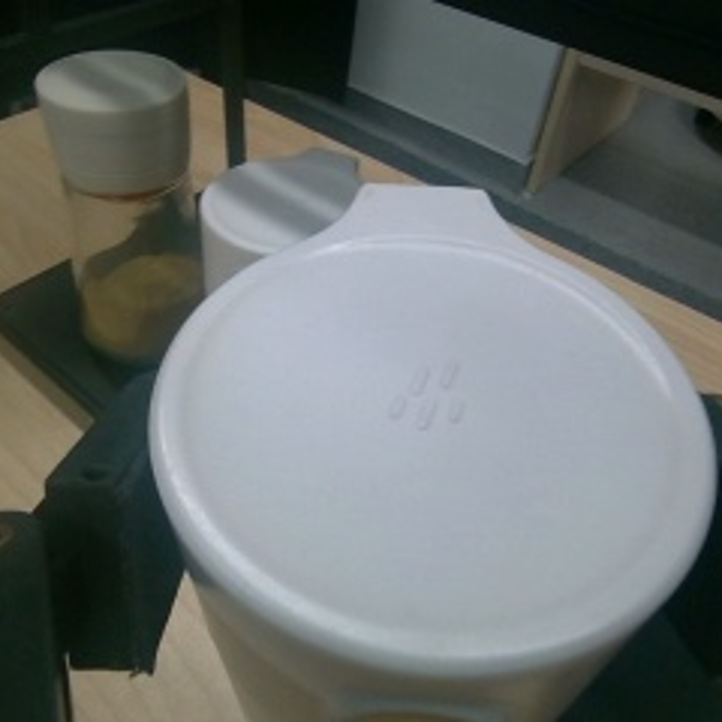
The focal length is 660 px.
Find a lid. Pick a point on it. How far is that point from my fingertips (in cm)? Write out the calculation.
Where the fingertips would meet: at (394, 399), depth ≈ 11.2 cm
Lid: at (434, 458), depth ≈ 7.3 cm
Ahead = object depth - fingertip depth = 7.3 - 11.2 = -3.9 cm
Right of the fingertips ≈ 0.1 cm
Down from the fingertips ≈ 0.4 cm
Straight-line distance = sqrt(ahead^2 + right^2 + down^2) = sqrt((-3.9)^2 + 0.1^2 + 0.4^2) = 3.9 cm
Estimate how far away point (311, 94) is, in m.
1.940
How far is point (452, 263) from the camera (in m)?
0.096
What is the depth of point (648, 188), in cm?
186.4
